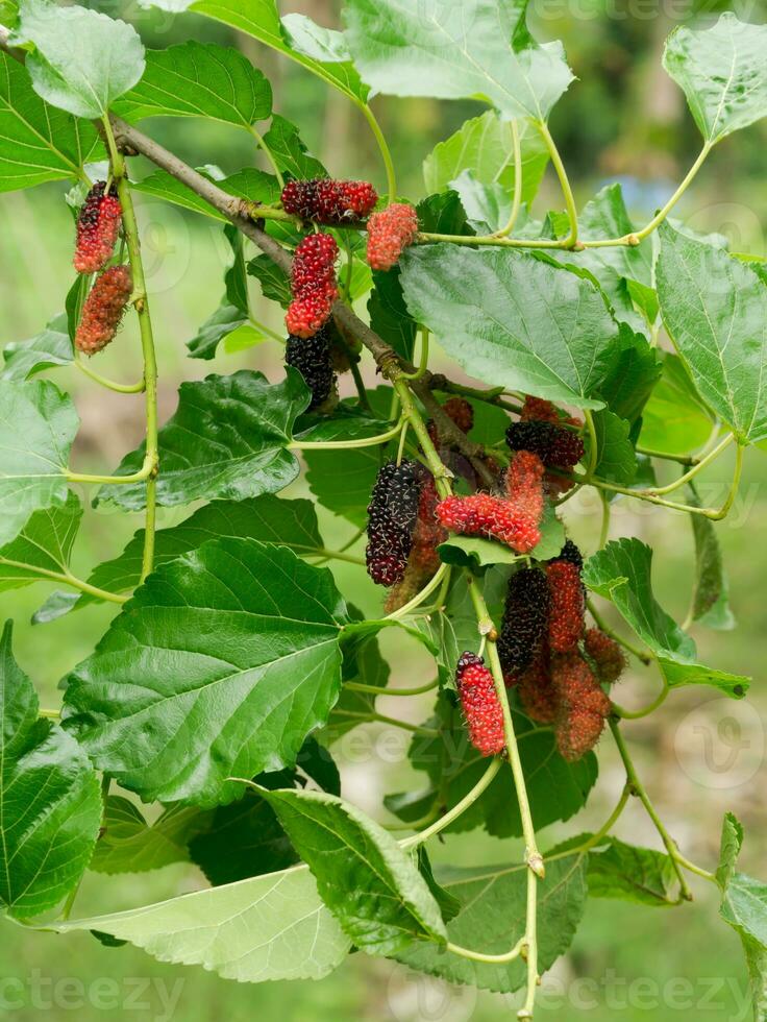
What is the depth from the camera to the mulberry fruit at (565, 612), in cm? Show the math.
Edge pixels: (563, 560), (566, 653)
Physical size across the view ~ 2.2 cm
Size in the image = sqrt((566 - 563)**2 + (653 - 560)**2) = 93 px
Focal length ~ 3040 px
Depth = focal length * physical size / size in the image = 3040 * 2.2 / 93 = 71.9 cm
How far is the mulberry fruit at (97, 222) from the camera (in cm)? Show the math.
Edge pixels: (101, 181), (93, 274)
Physical size across the view ~ 2.2 cm
Size in the image = sqrt((101 - 93)**2 + (274 - 181)**2) = 93 px
Depth = focal length * physical size / size in the image = 3040 * 2.2 / 93 = 71.9 cm
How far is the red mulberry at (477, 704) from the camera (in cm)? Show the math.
Edge pixels: (465, 652), (494, 757)
Physical size across the view ~ 2.5 cm
Size in the image = sqrt((494 - 465)**2 + (757 - 652)**2) = 109 px
Depth = focal length * physical size / size in the image = 3040 * 2.5 / 109 = 69.7 cm
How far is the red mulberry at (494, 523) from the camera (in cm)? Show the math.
Edge pixels: (437, 505), (540, 537)
Physical size across the view ~ 2.5 cm
Size in the image = sqrt((540 - 437)**2 + (537 - 505)**2) = 108 px
Depth = focal length * physical size / size in the image = 3040 * 2.5 / 108 = 70.4 cm
